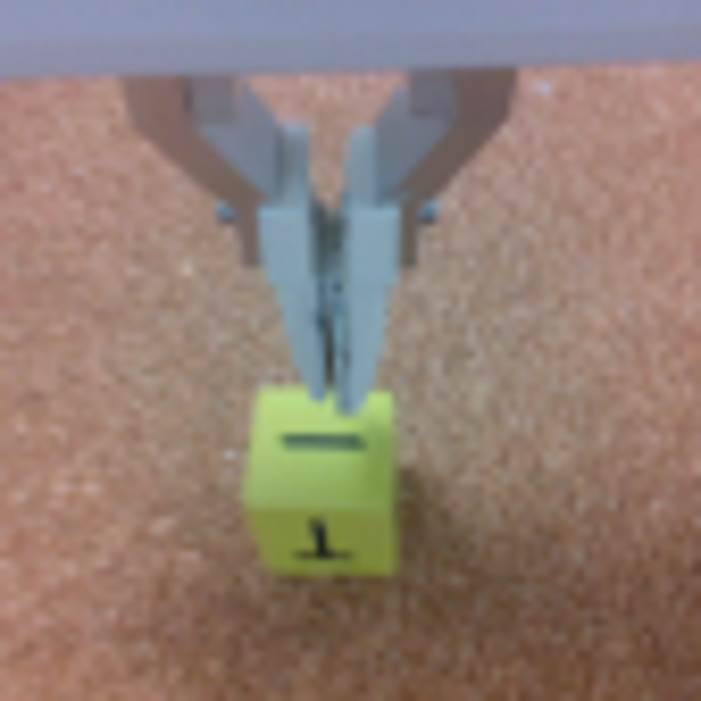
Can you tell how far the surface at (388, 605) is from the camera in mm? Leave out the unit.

221

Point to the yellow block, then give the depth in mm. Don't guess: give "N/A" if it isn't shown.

(321, 488), 204 millimetres

